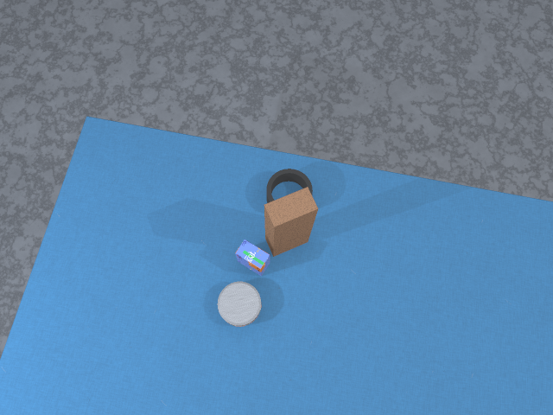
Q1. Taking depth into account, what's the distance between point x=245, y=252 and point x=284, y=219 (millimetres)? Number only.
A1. 169

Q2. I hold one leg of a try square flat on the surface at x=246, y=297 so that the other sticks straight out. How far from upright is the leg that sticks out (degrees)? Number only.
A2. 0

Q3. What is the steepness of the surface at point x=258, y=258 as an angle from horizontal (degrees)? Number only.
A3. 0

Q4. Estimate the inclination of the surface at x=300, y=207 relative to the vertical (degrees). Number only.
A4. 90

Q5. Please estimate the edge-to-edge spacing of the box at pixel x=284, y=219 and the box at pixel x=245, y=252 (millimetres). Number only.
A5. 14

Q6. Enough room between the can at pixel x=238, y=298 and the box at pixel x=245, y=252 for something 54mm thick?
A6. no

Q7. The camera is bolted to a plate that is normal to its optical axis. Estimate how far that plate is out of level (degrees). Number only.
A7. 18

